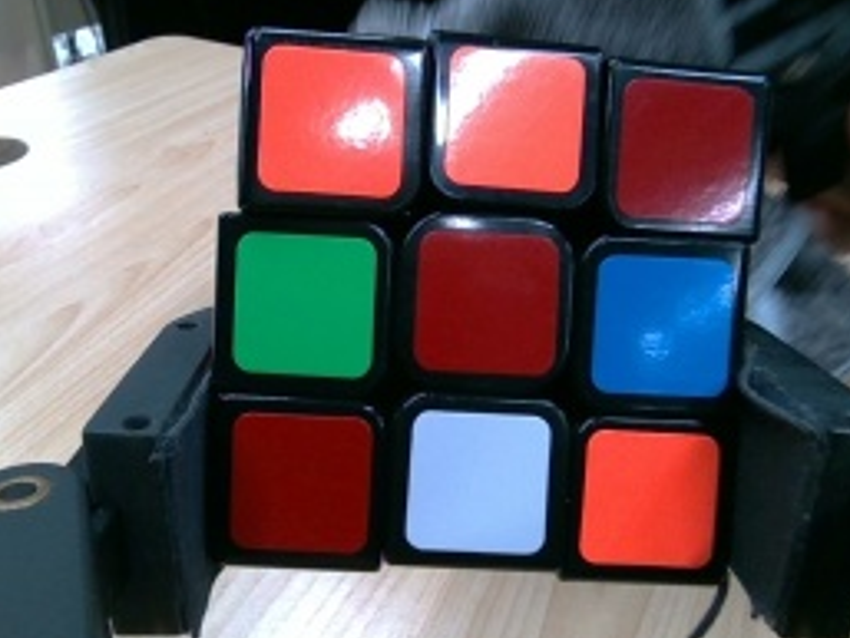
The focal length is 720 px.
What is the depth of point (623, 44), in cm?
18.8
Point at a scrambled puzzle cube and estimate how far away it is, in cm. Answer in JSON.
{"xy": [491, 229], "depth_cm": 8.3}
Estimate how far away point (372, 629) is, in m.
0.183
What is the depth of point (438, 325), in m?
0.084
